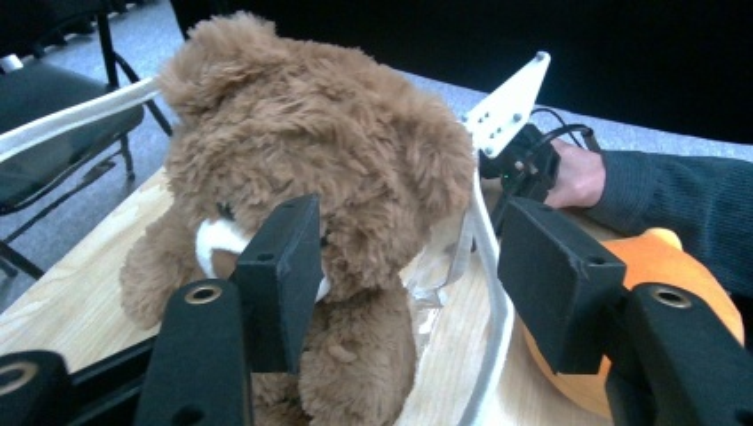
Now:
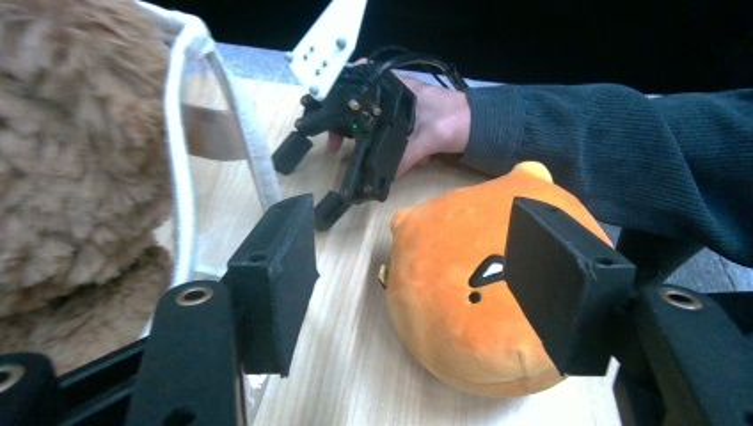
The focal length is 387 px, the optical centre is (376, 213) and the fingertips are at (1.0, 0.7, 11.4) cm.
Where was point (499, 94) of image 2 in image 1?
[634, 161]
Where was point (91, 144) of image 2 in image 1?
[425, 212]
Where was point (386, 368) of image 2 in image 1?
[512, 381]
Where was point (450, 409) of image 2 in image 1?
[567, 423]
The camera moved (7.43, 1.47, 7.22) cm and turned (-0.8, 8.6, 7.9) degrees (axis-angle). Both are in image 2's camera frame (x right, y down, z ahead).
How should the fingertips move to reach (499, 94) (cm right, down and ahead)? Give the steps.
Same point in image 1: (634, 161)
Lens distortion: small
Corrected for the turn = (634, 161) rotated by (0.8, -8.6, -7.9) degrees = (549, 131)
Shift in x = 549 - 499 = 50 px
Pixels from centre = 549 - 376 = 173 px
Depth = (focal length * move right - pixels from centre * move ahead) / shift = (387 * 7.43 - 173 * 7.22) / 50 = (2875.41 - 1249.06) / 50 = 1626.35 / 50 = 32.5 cm
Right of the camera = (x - centre x) * depth / focal length = (499 - 376) * 32.5 / 387 = 10.3 cm
Down from the camera = (y - centre y) * depth / focal length = (94 - 213) * 32.5 / 387 = -10.0 cm
Offset = (right, down, depth) - fingertips = (10.3, -10.0, 32.5) - (1.0, 0.7, 11.4) = (9.3, -10.7, 21.1) cm
Between the fingers? no
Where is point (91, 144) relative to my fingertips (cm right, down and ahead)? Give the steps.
Same point in image 1: (425, 212)
Lens distortion: small
Corrected for the turn = (425, 212) rotated by (0.8, -8.6, -7.9) degrees = (366, 204)
Shift in x = 366 - 91 = 275 px
Pixels from centre = 366 - 376 = -10 px
Depth = (focal length * move right - pixels from centre * move ahead) / shift = (387 * 7.43 - (-10) * 7.22) / 275 = (2875.41 - (-72.2)) / 275 = 2947.61 / 275 = 10.7 cm
Right of the camera = (x - centre x) * depth / focal length = (91 - 376) * 10.7 / 387 = -7.9 cm
Down from the camera = (y - centre y) * depth / focal length = (144 - 213) * 10.7 / 387 = -1.9 cm
Offset = (right, down, depth) - fingertips = (-7.9, -1.9, 10.7) - (1.0, 0.7, 11.4) = (-8.9, -2.6, -0.7) cm
Between the fingers? no
